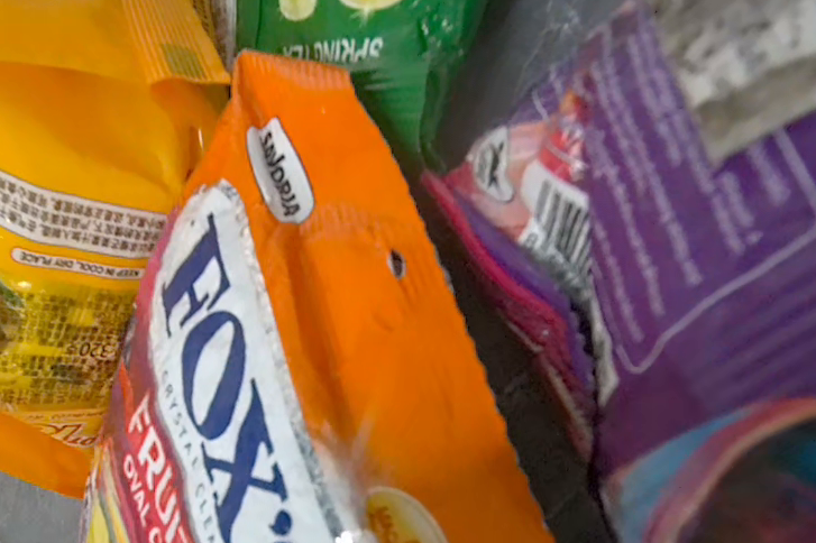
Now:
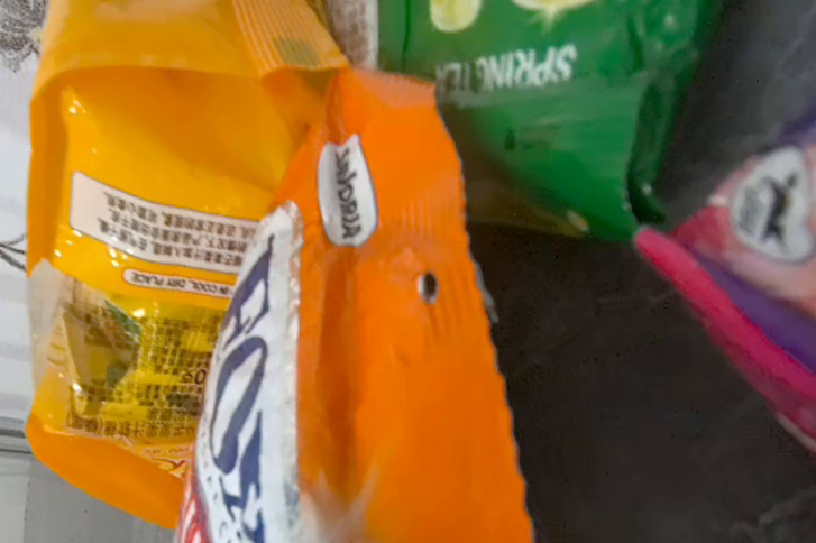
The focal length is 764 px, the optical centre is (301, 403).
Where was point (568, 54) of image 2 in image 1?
[377, 44]
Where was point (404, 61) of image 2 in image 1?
[258, 42]
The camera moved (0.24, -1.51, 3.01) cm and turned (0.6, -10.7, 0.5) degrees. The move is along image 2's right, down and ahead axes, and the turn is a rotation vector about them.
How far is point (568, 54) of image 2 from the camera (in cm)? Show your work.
In image 1: (377, 44)
Lens distortion: small, but non-square pixels can throw off triangulation
Depth ~ 10.1 cm
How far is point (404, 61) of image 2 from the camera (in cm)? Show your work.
In image 1: (258, 42)
Lens distortion: small, but non-square pixels can throw off triangulation
Depth ~ 14.0 cm
